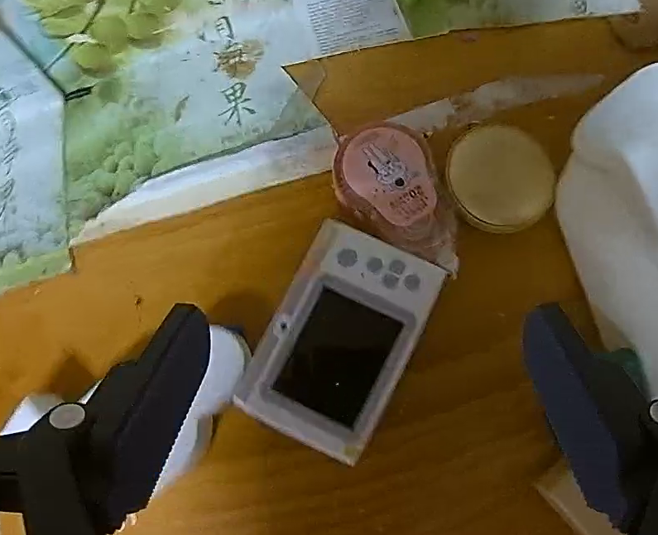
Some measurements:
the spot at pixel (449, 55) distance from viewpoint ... 25.7 centimeters.
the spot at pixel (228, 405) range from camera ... 22.8 centimeters.
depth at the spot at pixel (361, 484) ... 21.5 centimeters.
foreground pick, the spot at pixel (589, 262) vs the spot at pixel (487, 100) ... The spot at pixel (589, 262).
